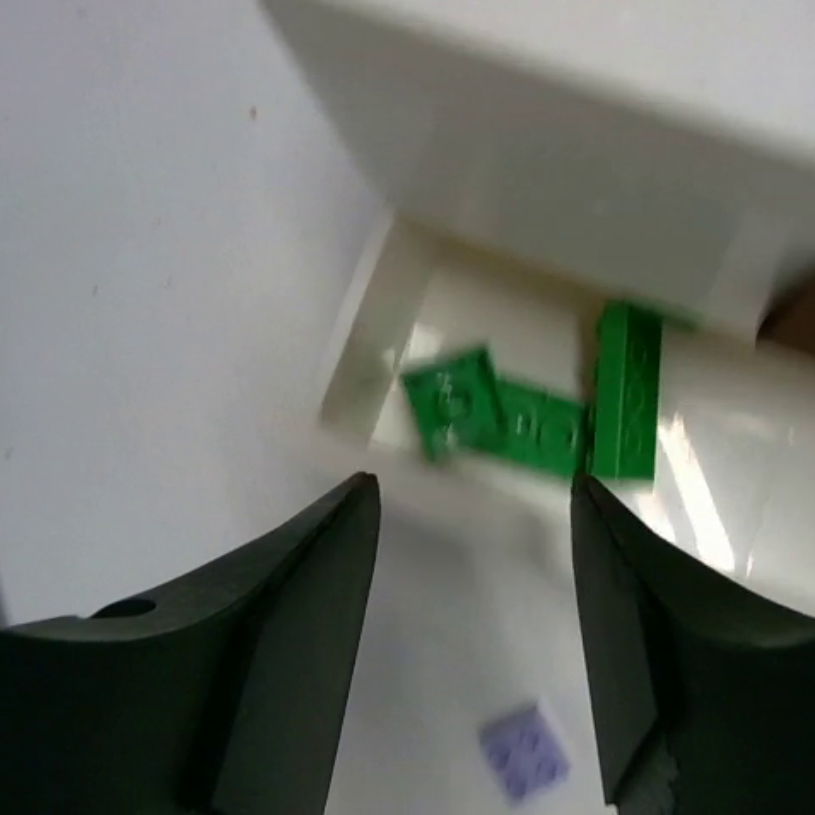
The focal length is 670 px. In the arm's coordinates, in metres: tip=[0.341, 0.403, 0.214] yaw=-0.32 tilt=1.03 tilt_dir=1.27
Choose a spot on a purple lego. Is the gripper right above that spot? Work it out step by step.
Purple lego: at (527, 759)
Spot straight below the gripper: (498, 503)
Gap right in the picture ≈ 0.015 m
Gap up in the picture ≈ -0.118 m
Picture right, in the arm's axes = (cos(yaw), sin(yaw)) = (cos(-0.32), sin(-0.32)) = (0.949, -0.315)
Picture up, in the arm's axes = (-sin(yaw), cos(yaw)) = (0.315, 0.949)
Move = gap right × picture right + gap up × picture up = 0.015 × (0.949, -0.315) + (-0.118) × (0.315, 0.949) = (-0.023, -0.117) m
Goal = tip + move = (0.341, 0.403) + (-0.023, -0.117) = (0.318, 0.286) m
Distance to move = √((-0.023)² + (-0.117)²) = 0.119 m
Lined up (within 0.02 m)? 0.119 ≥ 0.02, so no
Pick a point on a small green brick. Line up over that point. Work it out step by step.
Small green brick: at (545, 422)
Spot straight below the gripper: (498, 503)
Gap right in the picture ≈ 0.019 m
Gap up in the picture ≈ 0.027 m
Picture right, in the arm's axes = (cos(yaw), sin(yaw)) = (cos(-0.32), sin(-0.32)) = (0.949, -0.315)
Picture up, in the arm's axes = (-sin(yaw), cos(yaw)) = (0.315, 0.949)
Move = gap right × picture right + gap up × picture up = 0.019 × (0.949, -0.315) + 0.027 × (0.315, 0.949) = (0.027, 0.020) m
Goal = tip + move = (0.341, 0.403) + (0.027, 0.020) = (0.368, 0.423) m
Distance to move = √(0.027² + 0.020²) = 0.034 m
Lined up before moving (within 0.02 m)? 0.034 ≥ 0.02, so no
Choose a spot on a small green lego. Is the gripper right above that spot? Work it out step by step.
Small green lego: at (629, 332)
Spot straight below the gripper: (498, 503)
Gap right in the picture ≈ 0.049 m
Gap up in the picture ≈ 0.058 m
Picture right, in the arm's axes = (cos(yaw), sin(yaw)) = (cos(-0.32), sin(-0.32)) = (0.949, -0.315)
Picture up, in the arm's axes = (-sin(yaw), cos(yaw)) = (0.315, 0.949)
Move = gap right × picture right + gap up × picture up = 0.049 × (0.949, -0.315) + 0.058 × (0.315, 0.949) = (0.065, 0.040) m
Goal = tip + move = (0.341, 0.403) + (0.065, 0.040) = (0.406, 0.443) m
Distance to move = √(0.065² + 0.040²) = 0.076 m
Lined up (within 0.02 m)? 0.076 ≥ 0.02, so no
